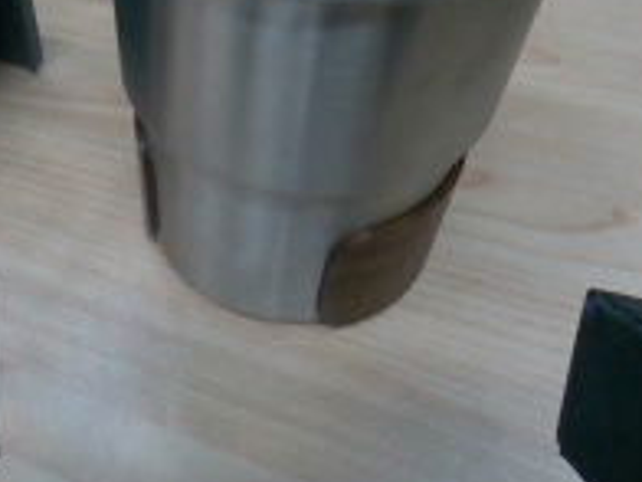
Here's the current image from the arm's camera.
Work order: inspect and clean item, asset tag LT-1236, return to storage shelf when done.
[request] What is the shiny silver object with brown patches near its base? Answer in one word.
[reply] Cup
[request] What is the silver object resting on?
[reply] A light wood-grain surface
[request] Given the point at (31, 40) and the point at (532, 421), return the one closer to the camera.
[reply] The point at (532, 421)
[request] For this image, determine the depth of the steel cup at pixel (322, 83). Answer in mm.
[reply] Approx. 100 mm
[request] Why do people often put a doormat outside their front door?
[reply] So that people can wipe dirt off their shoes before coming inside.
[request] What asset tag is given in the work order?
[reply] LT-1236
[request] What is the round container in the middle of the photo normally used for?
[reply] It is normally used for holding a drink.
